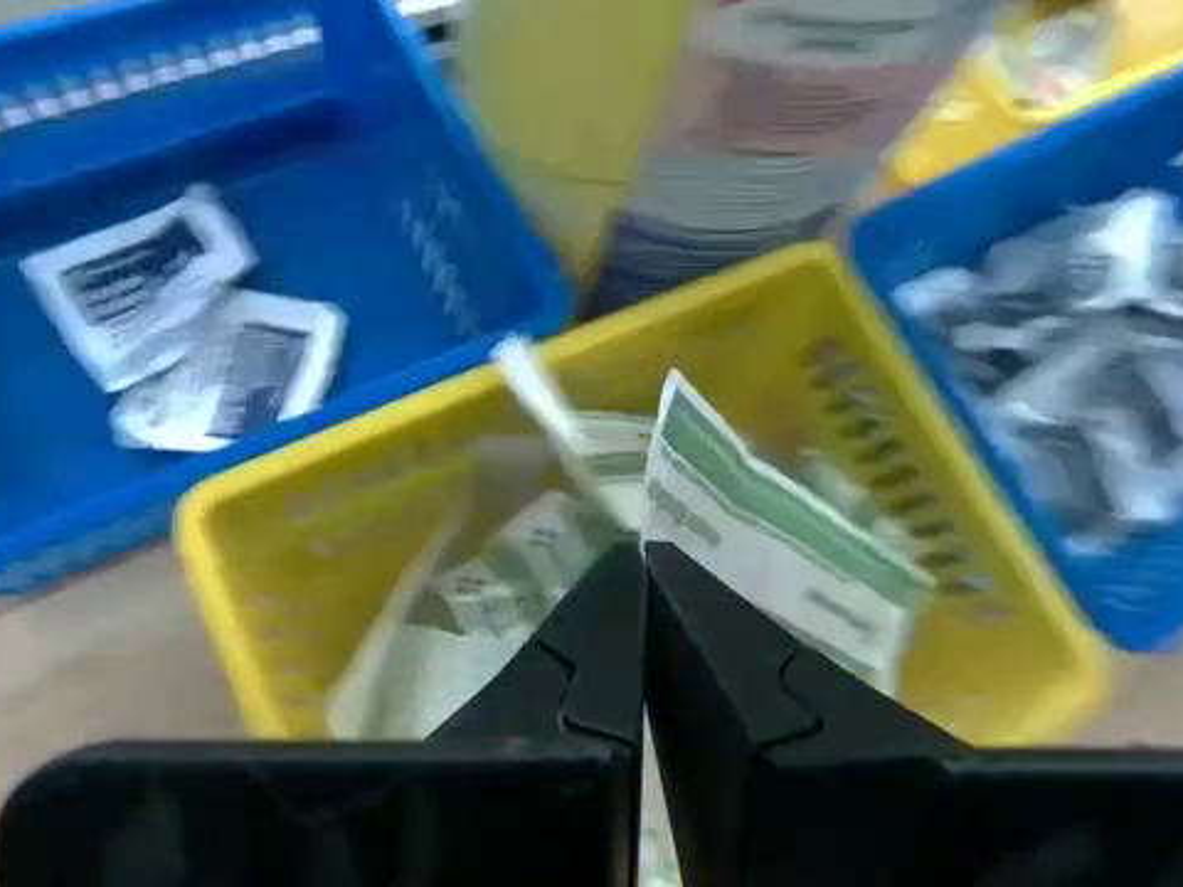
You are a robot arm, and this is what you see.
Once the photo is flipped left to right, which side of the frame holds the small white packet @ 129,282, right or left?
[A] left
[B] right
B

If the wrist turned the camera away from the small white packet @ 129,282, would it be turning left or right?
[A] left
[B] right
B

